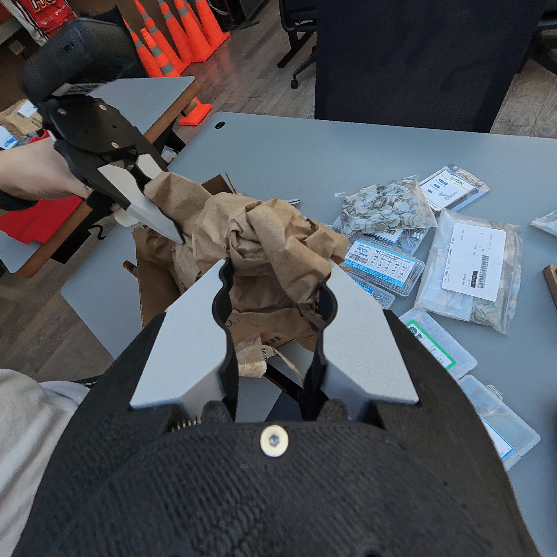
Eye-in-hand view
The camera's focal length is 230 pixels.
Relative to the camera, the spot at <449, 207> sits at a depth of 398mm.
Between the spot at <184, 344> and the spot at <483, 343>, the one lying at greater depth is the spot at <483, 343>.
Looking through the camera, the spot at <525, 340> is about 300mm away.
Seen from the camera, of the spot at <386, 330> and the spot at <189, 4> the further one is the spot at <189, 4>.
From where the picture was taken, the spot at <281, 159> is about 598mm away.
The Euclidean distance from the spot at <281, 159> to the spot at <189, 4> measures 4235mm.
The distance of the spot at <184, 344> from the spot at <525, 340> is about 417mm.
